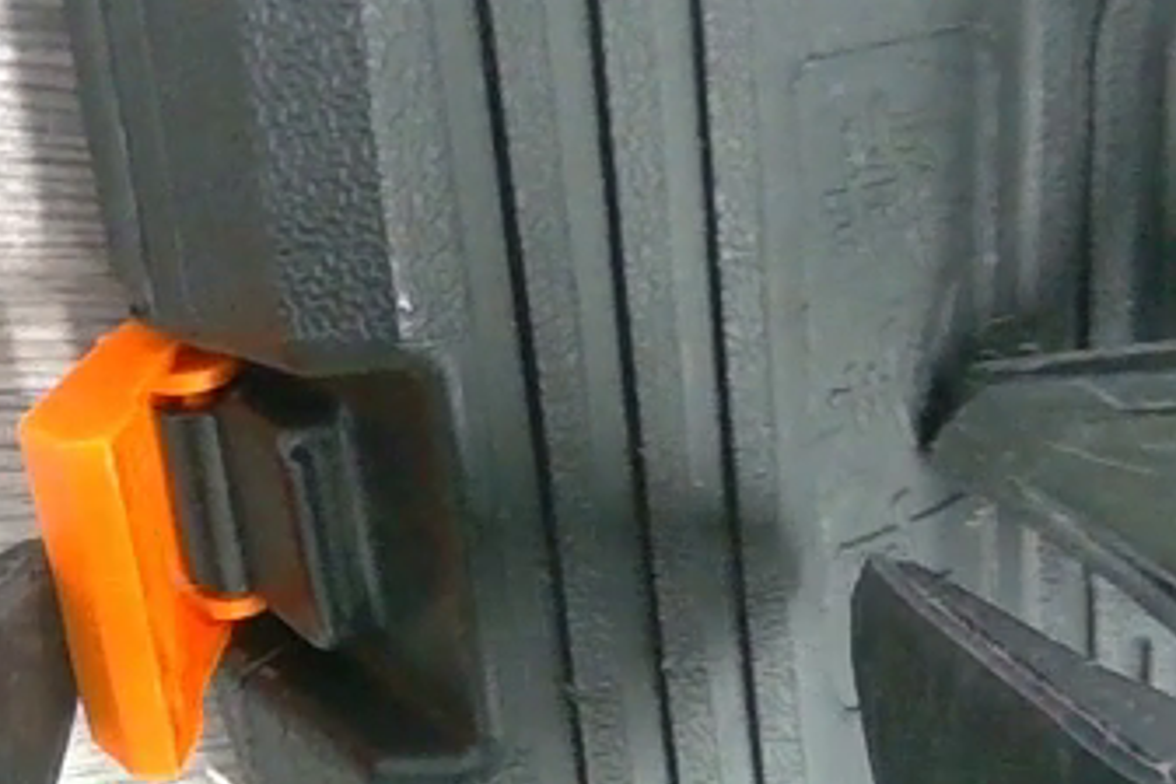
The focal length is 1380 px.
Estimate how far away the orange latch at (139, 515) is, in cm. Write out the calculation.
Physical size ≈ 4.6 cm
Edge pixels: (120, 331), (166, 773)
Apparent size = √((166 − 120)² + (773 − 331)²) = 444 px
Depth = focal length × physical size ÷ apparent size = 1380 × 4.6 ÷ 444 = 14.3 cm
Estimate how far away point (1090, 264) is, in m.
0.178
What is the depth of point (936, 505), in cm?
17.2
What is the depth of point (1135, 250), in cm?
18.3
